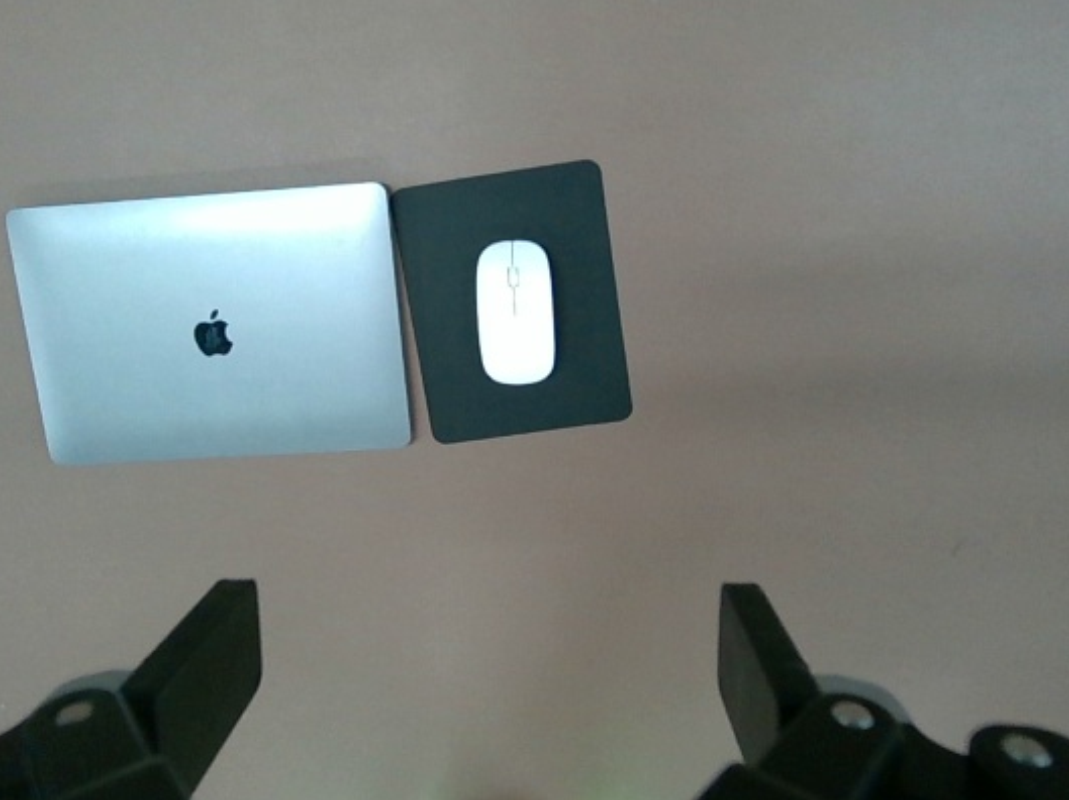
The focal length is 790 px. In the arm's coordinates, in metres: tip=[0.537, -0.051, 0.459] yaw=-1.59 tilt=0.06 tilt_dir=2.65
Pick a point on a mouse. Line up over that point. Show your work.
Mouse: at (514, 312)
Spot straight below the gripper: (539, 328)
Error right in the image ≈ -0.019 m
Error up in the image ≈ 0.014 m
Image right, in the arm's axes = (cos(yaw), sin(yaw)) = (cos(-1.59), sin(-1.59)) = (-0.019, -1.000)
Image up, in the arm's axes = (-sin(yaw), cos(yaw)) = (1.000, -0.019)
Move = error right × image right + error up × image up = -0.019 × (-0.019, -1.000) + 0.014 × (1.000, -0.019) = (0.014, 0.019) m
Target = tip + move = (0.537, -0.051) + (0.014, 0.019) = (0.551, -0.032) m
Distance to move = √(0.014² + 0.019²) = 0.024 m
Lined up before the move (within 0.02 m)? 0.024 ≥ 0.02, so no
